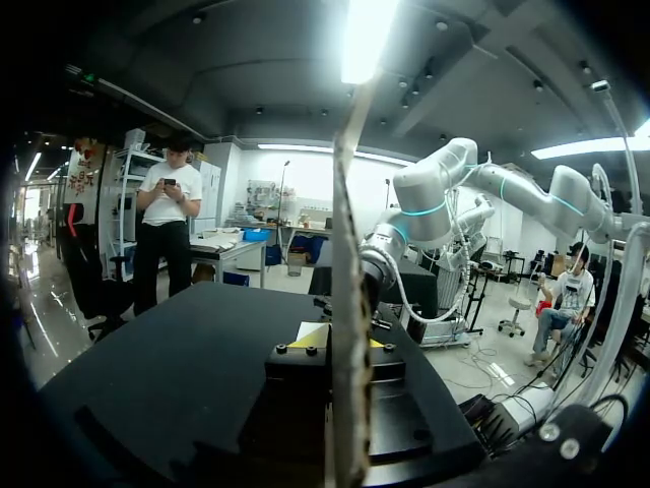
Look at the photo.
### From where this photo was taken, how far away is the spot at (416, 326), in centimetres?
Roughly 157.5cm from the viewpoint.

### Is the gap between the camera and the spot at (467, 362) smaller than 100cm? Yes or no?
no

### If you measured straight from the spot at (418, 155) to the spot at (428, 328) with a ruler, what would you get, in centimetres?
I'd say 410.5cm.

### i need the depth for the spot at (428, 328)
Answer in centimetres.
I'd estimate 149.1cm.

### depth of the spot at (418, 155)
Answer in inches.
167.3in from the camera.

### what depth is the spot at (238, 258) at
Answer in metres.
Roughly 3.584m.

